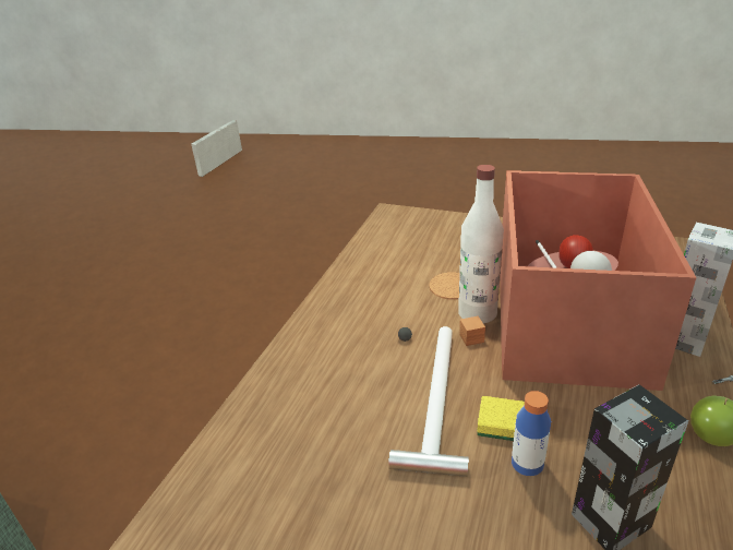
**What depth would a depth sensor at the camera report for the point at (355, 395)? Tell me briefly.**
94.6 centimeters or so.

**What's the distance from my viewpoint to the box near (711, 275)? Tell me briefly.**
It's roughly 88.9 centimeters from the lens.

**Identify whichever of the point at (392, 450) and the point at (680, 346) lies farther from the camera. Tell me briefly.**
I'd go with the point at (680, 346).

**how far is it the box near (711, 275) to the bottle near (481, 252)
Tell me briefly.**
About 37.4 centimeters, straight-line.

